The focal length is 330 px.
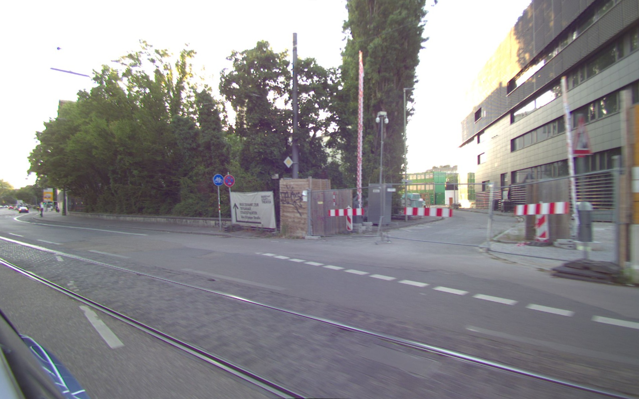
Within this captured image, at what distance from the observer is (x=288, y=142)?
19.0 metres

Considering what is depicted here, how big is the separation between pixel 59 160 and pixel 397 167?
33030 mm

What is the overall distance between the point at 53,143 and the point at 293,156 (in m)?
31.6

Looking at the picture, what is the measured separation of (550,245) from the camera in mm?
9968

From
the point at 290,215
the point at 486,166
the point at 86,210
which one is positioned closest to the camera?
the point at 290,215

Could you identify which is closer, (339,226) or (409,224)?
(339,226)

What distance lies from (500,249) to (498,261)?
6.06 feet

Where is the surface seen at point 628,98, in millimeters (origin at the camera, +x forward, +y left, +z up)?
(5768, -5445, 1685)

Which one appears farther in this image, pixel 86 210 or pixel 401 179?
pixel 86 210

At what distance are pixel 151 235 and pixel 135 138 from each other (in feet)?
30.5

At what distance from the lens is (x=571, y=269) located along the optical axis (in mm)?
6179

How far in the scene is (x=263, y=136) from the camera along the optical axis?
1683 cm

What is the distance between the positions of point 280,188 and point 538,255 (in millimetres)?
11849

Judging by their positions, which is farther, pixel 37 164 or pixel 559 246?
pixel 37 164

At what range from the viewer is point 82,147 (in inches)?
1115

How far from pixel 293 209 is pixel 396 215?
1168 cm

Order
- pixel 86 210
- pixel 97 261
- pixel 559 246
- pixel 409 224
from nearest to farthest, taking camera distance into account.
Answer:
pixel 97 261 < pixel 559 246 < pixel 409 224 < pixel 86 210

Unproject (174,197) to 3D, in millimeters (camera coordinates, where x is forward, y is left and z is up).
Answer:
(25805, 10848, 89)

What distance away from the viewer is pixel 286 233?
14.9 meters

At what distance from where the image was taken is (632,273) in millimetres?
5713

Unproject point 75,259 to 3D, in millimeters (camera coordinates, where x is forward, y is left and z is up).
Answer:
(9185, 6622, -1651)

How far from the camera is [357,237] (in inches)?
563

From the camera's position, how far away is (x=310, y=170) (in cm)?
1826
